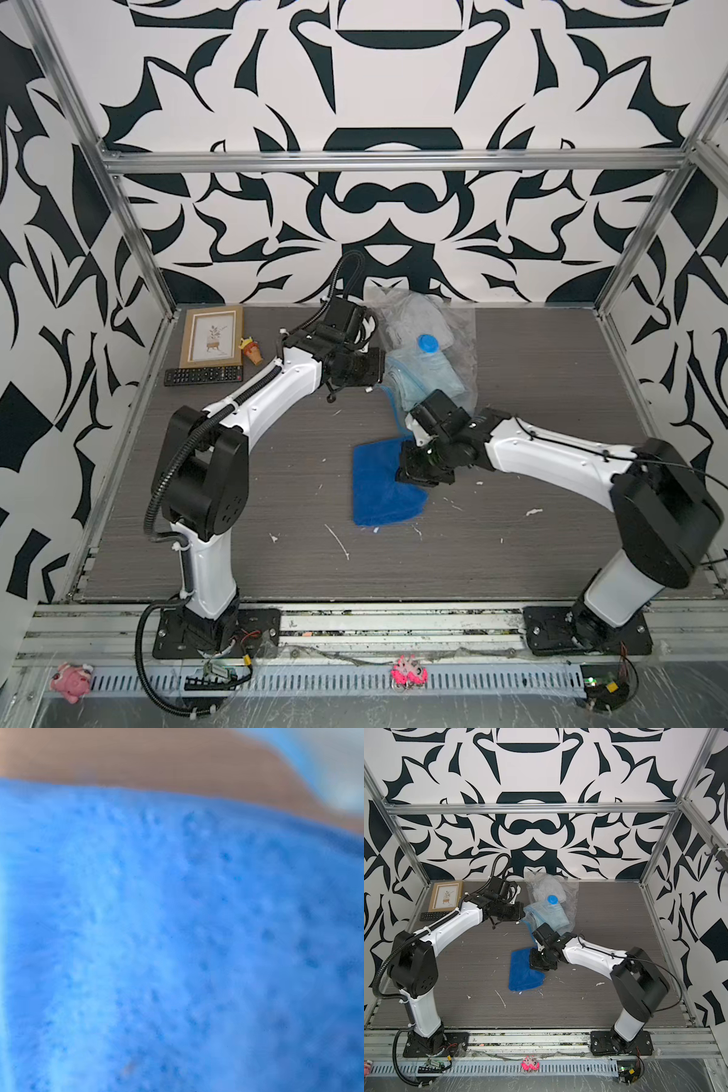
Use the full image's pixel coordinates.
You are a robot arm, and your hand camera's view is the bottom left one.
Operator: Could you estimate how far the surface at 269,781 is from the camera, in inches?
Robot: 4.6
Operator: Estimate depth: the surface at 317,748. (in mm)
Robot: 114
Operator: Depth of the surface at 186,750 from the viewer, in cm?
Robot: 12.5
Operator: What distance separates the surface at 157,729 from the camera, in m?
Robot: 0.128
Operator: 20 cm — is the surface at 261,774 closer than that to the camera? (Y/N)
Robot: Y
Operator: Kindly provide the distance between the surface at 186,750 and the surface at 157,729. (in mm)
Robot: 10
